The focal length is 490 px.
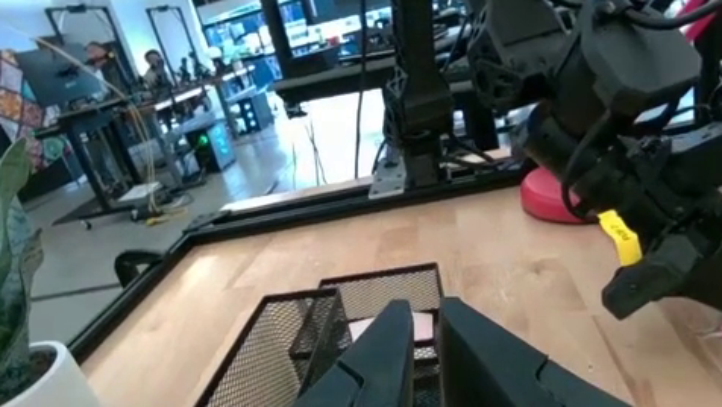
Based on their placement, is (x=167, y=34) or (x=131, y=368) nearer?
(x=131, y=368)

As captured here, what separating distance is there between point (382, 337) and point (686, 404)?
0.28 meters

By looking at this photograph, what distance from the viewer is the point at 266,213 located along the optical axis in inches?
29.73

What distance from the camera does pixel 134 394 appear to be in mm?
423

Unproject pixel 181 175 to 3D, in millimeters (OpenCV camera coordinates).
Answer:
(-1610, -247, 4463)

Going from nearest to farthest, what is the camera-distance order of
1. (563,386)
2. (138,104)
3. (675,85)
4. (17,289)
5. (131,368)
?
1. (563,386)
2. (675,85)
3. (17,289)
4. (131,368)
5. (138,104)

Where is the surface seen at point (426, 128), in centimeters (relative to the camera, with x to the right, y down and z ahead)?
(8.6, -9.7, 64.2)

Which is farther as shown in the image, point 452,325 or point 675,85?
point 675,85

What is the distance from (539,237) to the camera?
0.49 m

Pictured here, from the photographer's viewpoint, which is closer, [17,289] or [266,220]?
[17,289]

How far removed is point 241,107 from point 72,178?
1.86 meters

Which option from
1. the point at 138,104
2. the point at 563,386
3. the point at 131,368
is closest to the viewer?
the point at 563,386

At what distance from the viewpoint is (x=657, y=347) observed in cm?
31.7

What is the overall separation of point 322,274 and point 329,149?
40.57 inches

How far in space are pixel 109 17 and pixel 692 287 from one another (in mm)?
5305

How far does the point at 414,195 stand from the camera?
0.66 metres

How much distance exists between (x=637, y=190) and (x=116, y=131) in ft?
14.37

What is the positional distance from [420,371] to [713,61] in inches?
19.78

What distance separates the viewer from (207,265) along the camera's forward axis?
65.4 cm

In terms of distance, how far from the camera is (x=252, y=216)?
761 mm

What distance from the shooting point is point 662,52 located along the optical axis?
30.7 centimetres

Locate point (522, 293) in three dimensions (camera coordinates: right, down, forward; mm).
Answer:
(138, 77, 412)

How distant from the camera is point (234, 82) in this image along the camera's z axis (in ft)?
16.80
